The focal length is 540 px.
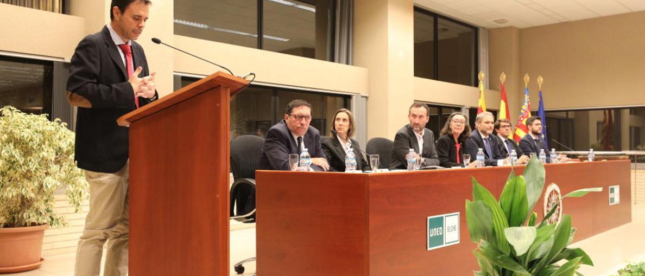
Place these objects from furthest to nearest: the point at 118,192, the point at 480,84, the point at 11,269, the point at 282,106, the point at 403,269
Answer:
the point at 480,84 → the point at 282,106 → the point at 11,269 → the point at 403,269 → the point at 118,192

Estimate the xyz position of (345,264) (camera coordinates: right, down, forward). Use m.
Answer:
(0.10, 0.58, 2.48)

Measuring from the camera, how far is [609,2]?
866 cm

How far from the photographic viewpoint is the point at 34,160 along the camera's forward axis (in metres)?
3.47

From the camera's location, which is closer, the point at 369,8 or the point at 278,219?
the point at 278,219

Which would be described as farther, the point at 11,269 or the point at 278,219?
the point at 11,269

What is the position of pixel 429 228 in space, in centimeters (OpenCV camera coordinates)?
(56, 48, 287)

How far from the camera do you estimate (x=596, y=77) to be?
31.9 ft

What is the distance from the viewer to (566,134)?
33.4 feet

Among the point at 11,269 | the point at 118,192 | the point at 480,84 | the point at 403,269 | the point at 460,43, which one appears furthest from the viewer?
the point at 460,43

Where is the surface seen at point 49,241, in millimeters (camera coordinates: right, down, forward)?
(-2025, 769, 4039)

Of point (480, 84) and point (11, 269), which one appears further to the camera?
point (480, 84)

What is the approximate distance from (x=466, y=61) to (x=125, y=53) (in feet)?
30.0

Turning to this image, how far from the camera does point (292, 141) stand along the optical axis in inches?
133

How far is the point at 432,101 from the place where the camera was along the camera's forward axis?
29.2 feet

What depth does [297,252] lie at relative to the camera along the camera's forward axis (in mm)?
2672

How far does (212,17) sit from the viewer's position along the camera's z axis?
21.3ft

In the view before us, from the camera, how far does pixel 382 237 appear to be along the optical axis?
2518 mm

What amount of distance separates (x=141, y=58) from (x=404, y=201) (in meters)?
1.39

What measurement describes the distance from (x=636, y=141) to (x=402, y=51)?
465cm

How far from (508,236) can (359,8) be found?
7.32 m

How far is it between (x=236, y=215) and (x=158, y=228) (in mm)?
1443

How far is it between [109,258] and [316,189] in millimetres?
981
